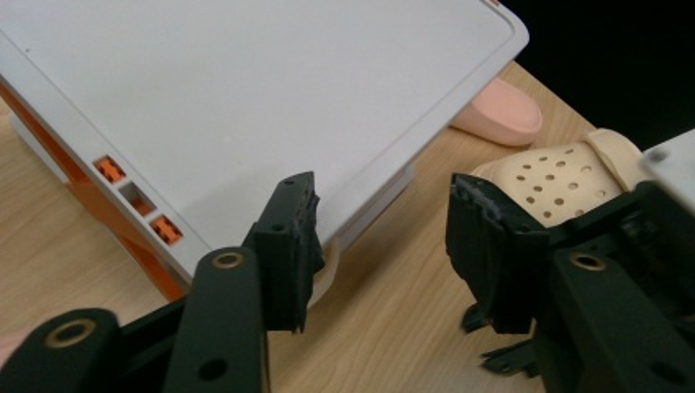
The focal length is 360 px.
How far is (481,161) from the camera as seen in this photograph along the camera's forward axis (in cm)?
40.7

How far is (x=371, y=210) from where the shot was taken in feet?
1.052

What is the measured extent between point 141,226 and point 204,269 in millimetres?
49

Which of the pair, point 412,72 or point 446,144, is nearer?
point 412,72

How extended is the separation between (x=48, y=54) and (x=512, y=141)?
0.420 metres

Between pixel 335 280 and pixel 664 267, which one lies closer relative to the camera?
pixel 664 267

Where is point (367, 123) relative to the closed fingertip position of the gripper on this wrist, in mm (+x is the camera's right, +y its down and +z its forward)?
(-1, -33, 38)

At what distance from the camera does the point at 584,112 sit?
1.936 ft

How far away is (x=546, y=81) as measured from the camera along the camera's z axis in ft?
1.988

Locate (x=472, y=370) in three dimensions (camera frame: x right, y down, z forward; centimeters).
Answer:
(10.2, 14.2, 28.8)

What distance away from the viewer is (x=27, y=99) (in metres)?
0.110

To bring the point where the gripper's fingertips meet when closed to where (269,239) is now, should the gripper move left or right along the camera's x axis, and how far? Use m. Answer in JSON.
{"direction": "left", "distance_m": 0.026}

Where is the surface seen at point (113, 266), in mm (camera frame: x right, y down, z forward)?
(-165, 49, 250)

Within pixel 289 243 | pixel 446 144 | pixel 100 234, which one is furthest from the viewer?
pixel 446 144

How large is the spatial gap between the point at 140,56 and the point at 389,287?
242mm

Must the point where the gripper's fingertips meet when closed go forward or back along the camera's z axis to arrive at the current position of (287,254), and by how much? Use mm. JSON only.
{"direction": "back", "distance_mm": 36}

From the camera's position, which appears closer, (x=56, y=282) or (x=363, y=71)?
(x=363, y=71)

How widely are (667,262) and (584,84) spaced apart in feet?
1.704

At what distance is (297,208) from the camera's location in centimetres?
8.5

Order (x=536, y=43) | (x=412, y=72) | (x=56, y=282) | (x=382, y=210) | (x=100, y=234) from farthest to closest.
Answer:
1. (x=536, y=43)
2. (x=382, y=210)
3. (x=100, y=234)
4. (x=56, y=282)
5. (x=412, y=72)

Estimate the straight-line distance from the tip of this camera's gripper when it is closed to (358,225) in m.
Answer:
0.201

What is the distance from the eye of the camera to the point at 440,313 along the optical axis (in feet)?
0.998

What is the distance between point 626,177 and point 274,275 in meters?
0.349

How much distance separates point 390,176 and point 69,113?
0.360 ft

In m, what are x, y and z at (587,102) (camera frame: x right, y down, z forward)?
(0.395, -0.156, 0.581)

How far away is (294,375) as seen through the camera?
0.819 feet

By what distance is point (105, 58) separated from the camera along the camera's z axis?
0.127m
